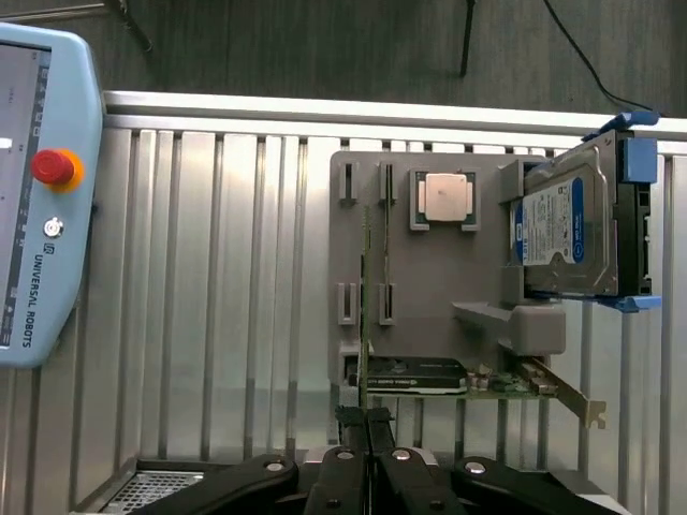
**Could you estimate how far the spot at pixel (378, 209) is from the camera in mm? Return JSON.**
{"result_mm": 393}

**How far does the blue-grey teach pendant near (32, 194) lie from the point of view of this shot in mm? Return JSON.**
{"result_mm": 362}

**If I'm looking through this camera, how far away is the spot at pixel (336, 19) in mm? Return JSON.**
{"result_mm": 1259}

